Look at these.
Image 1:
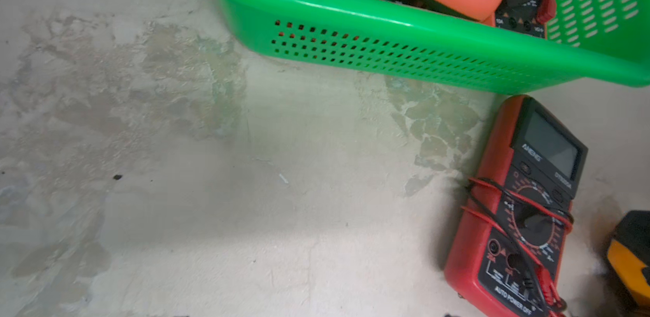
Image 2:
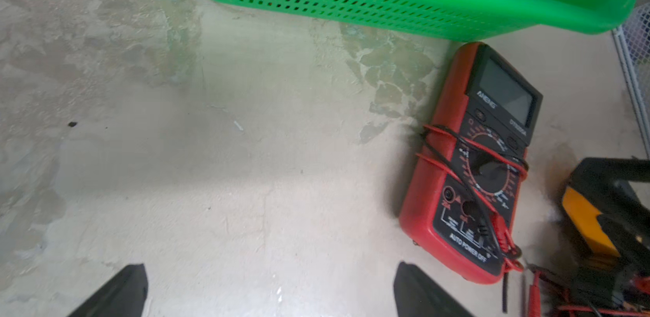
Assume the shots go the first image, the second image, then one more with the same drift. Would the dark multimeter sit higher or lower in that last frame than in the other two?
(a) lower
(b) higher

b

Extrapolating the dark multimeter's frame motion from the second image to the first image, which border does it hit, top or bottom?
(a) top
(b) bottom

b

